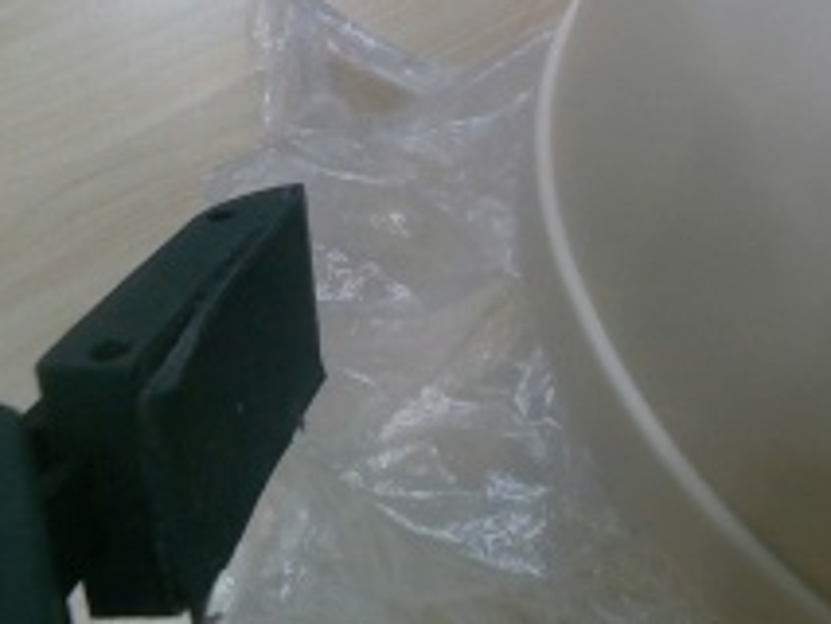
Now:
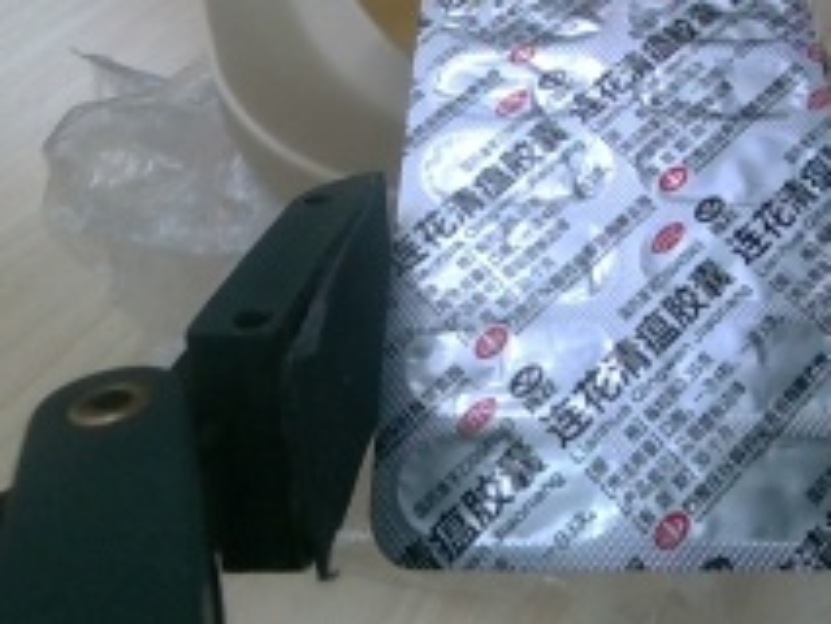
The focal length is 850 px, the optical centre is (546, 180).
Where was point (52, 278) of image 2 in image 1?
[142, 234]
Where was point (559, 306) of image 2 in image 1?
out of view
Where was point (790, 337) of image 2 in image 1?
out of view
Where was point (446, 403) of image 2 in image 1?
out of view
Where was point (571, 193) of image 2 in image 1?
out of view
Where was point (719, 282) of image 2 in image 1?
out of view
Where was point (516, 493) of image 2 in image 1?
out of view
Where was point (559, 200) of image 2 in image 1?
out of view
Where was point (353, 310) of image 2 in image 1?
on the gripper
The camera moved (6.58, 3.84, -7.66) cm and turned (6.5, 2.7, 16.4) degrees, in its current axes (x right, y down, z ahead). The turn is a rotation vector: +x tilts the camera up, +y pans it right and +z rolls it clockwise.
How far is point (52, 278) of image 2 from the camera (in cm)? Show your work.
Match in image 1: (142, 234)
Lens distortion: small
With the camera's turn undone = (142, 234) rotated by (-6.5, -2.7, -16.4) degrees = (130, 457)
Disparity in y = 457 - 278 = 179 px
Pixels from centre = 457 - 180 = 277 px
Depth = (focal length * move down - pixels from centre * move ahead) / disparity = (850 * 3.84 - 277 * (-7.66)) / 179 = (3264 - (-2121.82)) / 179 = 5385.82 / 179 = 30.1 cm
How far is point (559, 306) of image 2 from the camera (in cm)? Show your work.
Match in image 1: out of view, so can't triangulate
Depth ≈ 9.4 cm
